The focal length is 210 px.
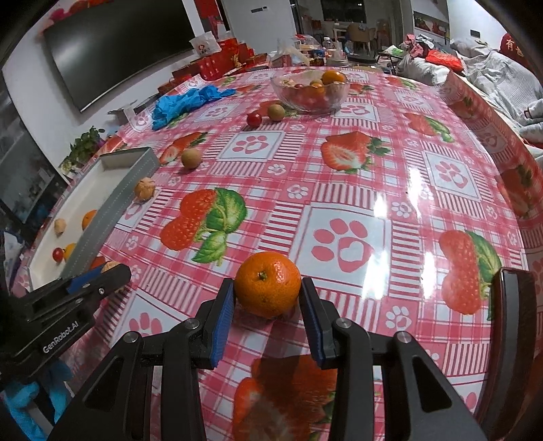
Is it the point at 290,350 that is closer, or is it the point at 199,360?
the point at 199,360

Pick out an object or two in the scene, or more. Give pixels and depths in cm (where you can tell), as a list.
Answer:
- table (390, 142): 20.6 cm
- glass bowl (339, 98)
- green-brown fruit (276, 112): 26.2 cm
- mandarin (267, 288): 10.2 cm
- crumpled blue plastic bag (183, 102): 37.8 cm
- red tomato (254, 119): 26.6 cm

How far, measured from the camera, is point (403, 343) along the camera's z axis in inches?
2.32

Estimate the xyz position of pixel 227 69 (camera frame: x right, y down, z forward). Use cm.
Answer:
(-44.6, -187.2, 182.8)

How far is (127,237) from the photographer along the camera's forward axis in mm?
205

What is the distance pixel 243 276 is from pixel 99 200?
32.5cm

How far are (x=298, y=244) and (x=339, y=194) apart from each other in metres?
0.062

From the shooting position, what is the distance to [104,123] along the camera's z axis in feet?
4.142

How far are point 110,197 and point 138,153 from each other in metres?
0.103

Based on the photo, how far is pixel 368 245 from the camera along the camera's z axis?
0.468ft

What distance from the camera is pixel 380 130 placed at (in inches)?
8.80

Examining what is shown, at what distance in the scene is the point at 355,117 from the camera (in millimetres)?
251

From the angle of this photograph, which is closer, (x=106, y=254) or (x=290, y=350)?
(x=290, y=350)

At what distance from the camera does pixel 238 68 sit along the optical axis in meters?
1.924

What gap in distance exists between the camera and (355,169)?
7.45 inches

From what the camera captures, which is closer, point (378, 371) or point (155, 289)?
point (378, 371)

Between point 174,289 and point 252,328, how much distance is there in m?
0.074

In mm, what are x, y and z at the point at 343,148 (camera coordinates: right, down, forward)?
(87, -94, 212)
